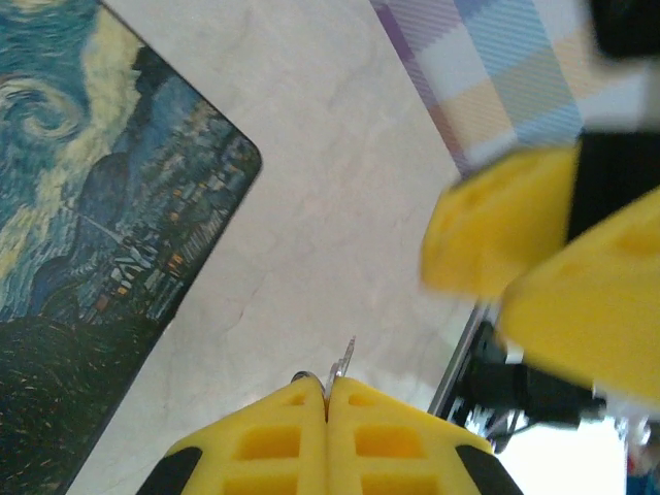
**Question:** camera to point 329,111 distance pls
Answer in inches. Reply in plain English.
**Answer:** The estimated depth of point 329,111 from the camera is 17.9 in.

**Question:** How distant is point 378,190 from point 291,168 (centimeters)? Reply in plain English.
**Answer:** A string stretched from point 291,168 to point 378,190 would measure 13.2 cm.

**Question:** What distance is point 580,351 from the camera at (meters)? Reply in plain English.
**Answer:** Point 580,351 is at a depth of 0.081 m.

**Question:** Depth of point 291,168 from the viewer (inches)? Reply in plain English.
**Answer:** The distance between the lens and point 291,168 is 15.7 in.

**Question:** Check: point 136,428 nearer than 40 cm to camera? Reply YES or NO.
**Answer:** YES.

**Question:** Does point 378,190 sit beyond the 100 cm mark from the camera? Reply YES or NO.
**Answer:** NO.

